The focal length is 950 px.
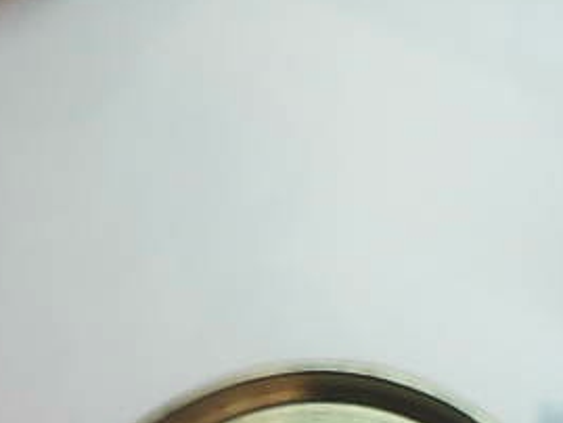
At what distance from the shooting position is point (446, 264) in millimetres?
361

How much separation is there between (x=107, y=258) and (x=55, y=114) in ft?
0.312

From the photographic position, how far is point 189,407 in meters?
0.094

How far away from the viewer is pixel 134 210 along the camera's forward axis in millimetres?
441

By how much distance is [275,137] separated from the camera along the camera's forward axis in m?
0.424

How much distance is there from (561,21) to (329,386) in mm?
321

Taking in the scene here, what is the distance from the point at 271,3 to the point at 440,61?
10.0 centimetres

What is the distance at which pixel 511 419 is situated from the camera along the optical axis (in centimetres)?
32.5

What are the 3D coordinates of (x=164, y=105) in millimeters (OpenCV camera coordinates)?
(-55, -50, 461)

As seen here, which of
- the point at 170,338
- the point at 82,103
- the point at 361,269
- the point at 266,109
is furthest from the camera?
the point at 82,103

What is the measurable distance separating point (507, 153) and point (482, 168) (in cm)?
1.2

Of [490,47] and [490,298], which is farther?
[490,47]

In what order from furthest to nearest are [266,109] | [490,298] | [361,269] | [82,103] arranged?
[82,103]
[266,109]
[361,269]
[490,298]

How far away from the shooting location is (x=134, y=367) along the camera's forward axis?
406 millimetres

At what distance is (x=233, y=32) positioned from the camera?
0.462m

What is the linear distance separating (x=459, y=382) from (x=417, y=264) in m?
0.050

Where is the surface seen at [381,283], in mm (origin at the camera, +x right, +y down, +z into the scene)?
(39, 28, 370)

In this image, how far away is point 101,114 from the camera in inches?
18.78

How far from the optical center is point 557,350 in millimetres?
328

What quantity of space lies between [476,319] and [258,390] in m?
0.263

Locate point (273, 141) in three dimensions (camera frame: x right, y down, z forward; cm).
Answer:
(-0.4, -3.1, 42.3)

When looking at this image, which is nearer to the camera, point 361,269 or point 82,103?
point 361,269
